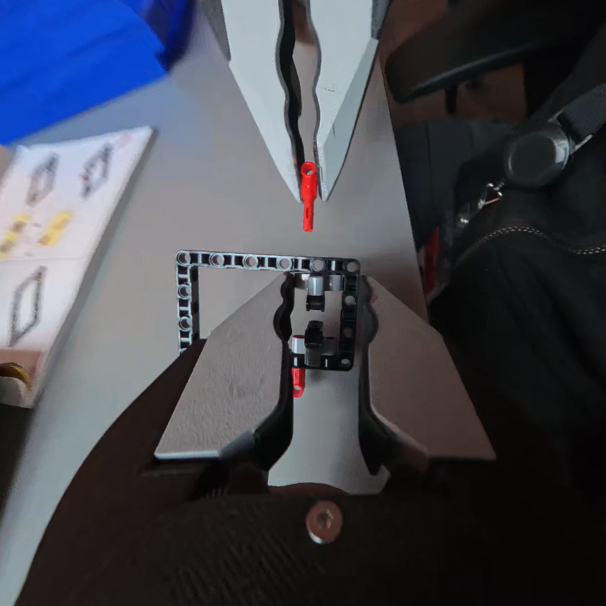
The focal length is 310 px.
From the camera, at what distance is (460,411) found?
69 mm

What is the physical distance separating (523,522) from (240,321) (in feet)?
0.281

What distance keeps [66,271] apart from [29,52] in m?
0.247

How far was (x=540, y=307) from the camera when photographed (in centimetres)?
14.2

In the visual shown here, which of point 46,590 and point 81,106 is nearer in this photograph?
point 46,590

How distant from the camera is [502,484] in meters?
0.055

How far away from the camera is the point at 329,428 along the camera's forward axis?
0.517ft

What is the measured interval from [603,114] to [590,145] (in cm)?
1.3

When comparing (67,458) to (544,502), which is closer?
(544,502)

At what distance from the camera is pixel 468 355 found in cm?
16.8

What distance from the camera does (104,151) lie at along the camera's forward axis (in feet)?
1.113

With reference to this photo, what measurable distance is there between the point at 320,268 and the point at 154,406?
9.4 centimetres

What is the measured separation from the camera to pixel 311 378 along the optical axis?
17.1 centimetres

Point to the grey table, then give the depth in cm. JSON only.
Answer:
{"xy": [139, 337], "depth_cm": 22.9}

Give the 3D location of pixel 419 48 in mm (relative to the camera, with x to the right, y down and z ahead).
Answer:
(115, -245, 293)

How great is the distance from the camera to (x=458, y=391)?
0.074 meters

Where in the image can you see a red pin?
[297,381]

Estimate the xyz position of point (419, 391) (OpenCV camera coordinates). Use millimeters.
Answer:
(30, 22, 75)

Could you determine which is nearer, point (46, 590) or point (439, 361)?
point (46, 590)

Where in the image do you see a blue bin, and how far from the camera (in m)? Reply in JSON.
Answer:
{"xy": [60, 31], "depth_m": 0.325}
